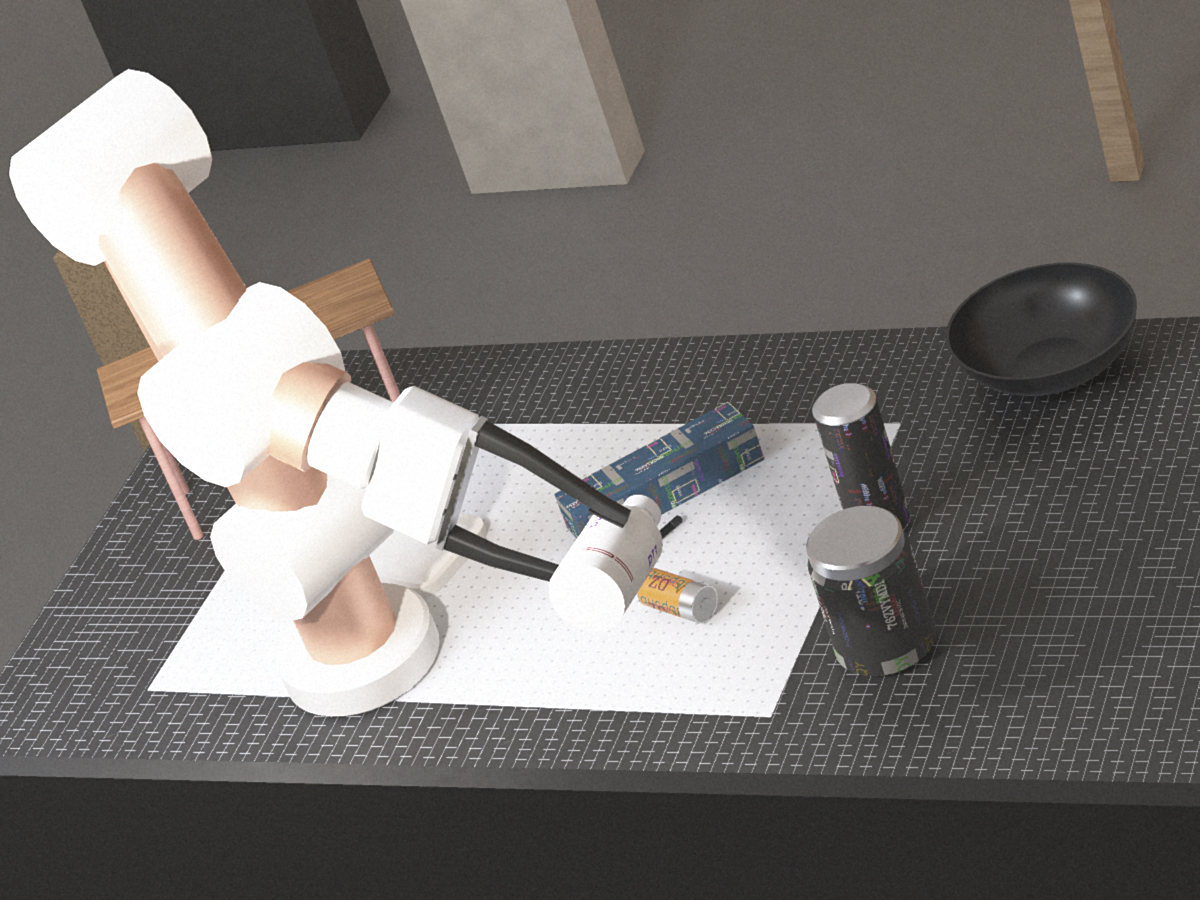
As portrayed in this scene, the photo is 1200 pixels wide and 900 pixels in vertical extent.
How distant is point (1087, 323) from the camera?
9.052 ft

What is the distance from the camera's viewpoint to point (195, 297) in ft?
7.650

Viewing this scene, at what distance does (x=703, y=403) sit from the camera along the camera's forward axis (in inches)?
112.03

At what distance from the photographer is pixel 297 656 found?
8.725 feet

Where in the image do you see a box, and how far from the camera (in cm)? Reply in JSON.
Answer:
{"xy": [674, 465], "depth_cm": 271.3}

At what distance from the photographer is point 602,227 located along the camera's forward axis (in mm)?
4672

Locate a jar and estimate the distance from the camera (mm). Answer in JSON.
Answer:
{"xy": [870, 591], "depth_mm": 2423}

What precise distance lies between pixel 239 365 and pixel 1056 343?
812mm

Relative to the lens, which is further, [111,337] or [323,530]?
[111,337]

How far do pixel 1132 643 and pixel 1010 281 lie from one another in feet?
1.529

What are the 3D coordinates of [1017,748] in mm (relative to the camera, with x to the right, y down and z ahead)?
(315, 225, 2372)

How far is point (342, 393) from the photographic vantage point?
231.1 cm

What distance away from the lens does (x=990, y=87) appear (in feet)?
15.327

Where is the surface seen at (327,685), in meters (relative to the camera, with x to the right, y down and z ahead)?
(-0.227, 0.196, 2.616)

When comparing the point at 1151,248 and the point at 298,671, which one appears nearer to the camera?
the point at 298,671

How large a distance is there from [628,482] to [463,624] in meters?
0.188

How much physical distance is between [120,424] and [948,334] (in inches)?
29.18

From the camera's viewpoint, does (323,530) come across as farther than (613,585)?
Yes

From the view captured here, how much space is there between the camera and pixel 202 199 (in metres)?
5.093
